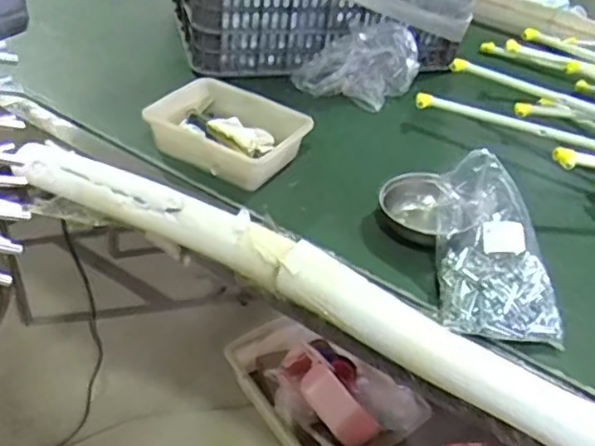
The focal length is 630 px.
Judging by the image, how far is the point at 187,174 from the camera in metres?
1.020

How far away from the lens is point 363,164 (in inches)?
45.83

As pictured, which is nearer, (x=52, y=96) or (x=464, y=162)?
(x=464, y=162)

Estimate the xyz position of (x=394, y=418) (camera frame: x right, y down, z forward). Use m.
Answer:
(0.248, 0.499, 1.593)

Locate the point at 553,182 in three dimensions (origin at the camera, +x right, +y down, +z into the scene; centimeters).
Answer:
(47.2, -7.4, 115.6)

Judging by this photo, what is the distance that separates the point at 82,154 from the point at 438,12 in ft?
2.514

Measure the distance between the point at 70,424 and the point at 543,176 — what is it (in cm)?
125.4

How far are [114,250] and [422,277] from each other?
4.598 feet

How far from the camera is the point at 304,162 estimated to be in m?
1.082

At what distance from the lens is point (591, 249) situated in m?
1.023

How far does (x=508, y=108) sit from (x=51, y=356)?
1461 millimetres

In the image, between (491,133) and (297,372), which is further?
(297,372)

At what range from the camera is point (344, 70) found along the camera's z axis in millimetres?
1250

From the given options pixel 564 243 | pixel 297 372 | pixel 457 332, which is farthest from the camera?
pixel 297 372

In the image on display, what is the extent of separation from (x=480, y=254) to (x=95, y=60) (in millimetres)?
866

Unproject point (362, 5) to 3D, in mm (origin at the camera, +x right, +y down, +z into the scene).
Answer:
(128, -429, 1245)

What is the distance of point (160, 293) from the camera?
2.026 m

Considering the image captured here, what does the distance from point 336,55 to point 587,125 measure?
1.663 ft

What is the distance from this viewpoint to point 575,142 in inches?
43.60

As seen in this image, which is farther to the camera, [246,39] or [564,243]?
[246,39]

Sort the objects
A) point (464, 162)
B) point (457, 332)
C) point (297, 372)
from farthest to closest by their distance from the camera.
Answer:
point (297, 372) → point (464, 162) → point (457, 332)

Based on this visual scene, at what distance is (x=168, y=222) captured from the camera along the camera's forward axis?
928mm

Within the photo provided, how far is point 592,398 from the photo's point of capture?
762 millimetres
